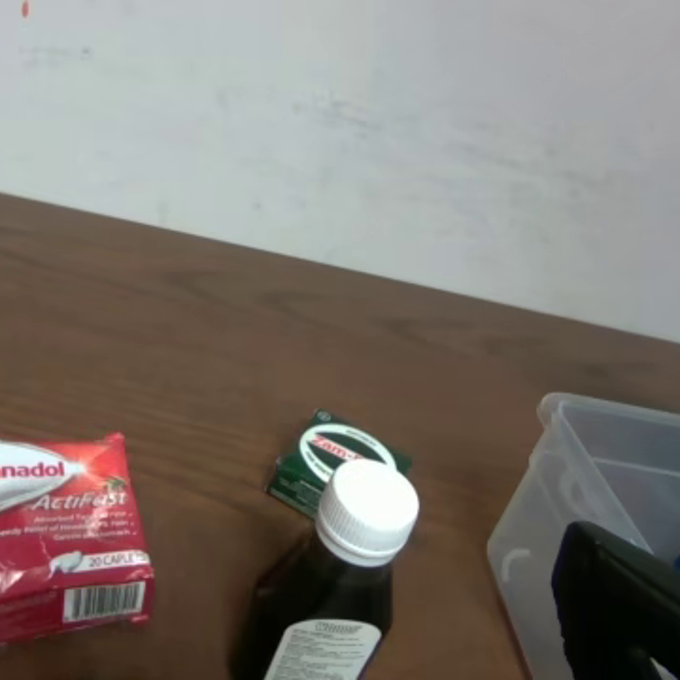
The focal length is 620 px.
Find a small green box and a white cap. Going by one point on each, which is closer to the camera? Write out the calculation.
Small green box: at (331, 442), depth ≈ 34.8 cm
White cap: at (369, 499), depth ≈ 19.5 cm
Comparison: 19.5 < 34.8
Closer: white cap
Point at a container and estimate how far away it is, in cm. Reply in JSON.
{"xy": [671, 478], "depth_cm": 31.4}
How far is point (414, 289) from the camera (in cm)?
62.1
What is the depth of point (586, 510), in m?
0.252
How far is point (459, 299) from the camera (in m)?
0.629
